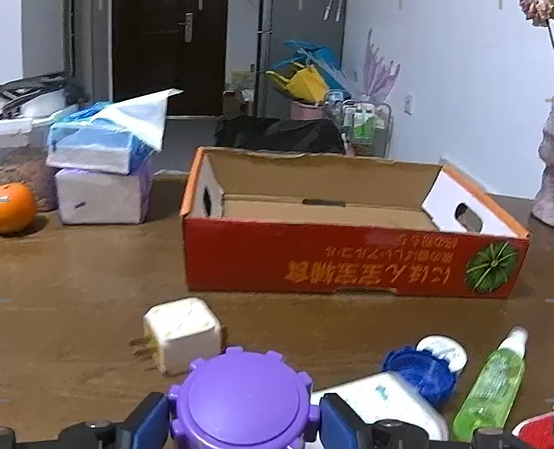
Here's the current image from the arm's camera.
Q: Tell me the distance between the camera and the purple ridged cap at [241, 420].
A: About 0.132 meters from the camera.
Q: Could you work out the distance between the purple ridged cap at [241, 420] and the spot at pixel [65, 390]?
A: Approximately 0.198 meters.
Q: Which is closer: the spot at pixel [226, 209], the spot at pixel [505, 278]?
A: Should be the spot at pixel [505, 278].
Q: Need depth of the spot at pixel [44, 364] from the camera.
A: Around 0.291 meters.
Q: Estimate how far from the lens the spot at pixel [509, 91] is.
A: Depth: 1.212 meters.
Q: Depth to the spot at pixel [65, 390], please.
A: Somewhere near 0.271 meters.
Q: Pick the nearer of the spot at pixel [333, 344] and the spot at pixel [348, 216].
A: Looks like the spot at pixel [333, 344].
